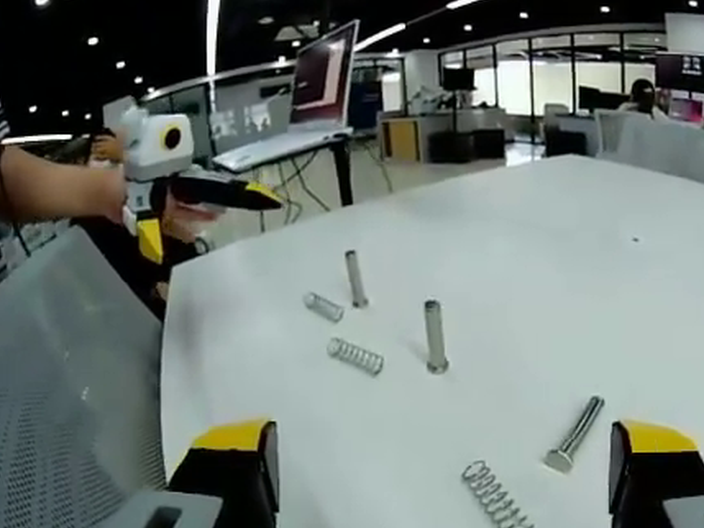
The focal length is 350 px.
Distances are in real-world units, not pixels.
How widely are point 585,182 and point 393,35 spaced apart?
18.987ft

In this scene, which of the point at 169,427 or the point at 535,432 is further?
the point at 169,427

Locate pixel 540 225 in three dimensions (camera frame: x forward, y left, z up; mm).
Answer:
(474, -286, 63)

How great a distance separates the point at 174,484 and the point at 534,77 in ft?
19.783

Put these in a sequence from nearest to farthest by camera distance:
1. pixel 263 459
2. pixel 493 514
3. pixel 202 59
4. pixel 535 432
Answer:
1. pixel 263 459
2. pixel 493 514
3. pixel 535 432
4. pixel 202 59

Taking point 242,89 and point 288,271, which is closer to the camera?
point 288,271

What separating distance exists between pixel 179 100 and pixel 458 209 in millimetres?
6165

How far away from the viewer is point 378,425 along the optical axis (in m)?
0.215

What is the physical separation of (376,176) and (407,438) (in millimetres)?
4349

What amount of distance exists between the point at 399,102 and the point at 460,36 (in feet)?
5.371

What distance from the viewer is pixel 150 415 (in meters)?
0.285

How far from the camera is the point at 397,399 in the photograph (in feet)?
0.765

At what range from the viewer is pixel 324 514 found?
0.527ft

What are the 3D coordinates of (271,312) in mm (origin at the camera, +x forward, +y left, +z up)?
(385, 93, -53)

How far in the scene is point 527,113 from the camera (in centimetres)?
478.5

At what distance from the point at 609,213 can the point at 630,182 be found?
0.325 m

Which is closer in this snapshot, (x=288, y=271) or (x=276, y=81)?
(x=288, y=271)

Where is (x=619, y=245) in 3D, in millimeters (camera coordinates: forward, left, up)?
(371, -360, 30)

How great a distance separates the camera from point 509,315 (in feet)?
0.957

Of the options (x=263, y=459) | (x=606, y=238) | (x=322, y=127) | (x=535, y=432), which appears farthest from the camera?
(x=322, y=127)

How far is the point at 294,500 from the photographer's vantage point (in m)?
0.172

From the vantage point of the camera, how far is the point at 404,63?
530.6cm

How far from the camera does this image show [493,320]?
0.291m
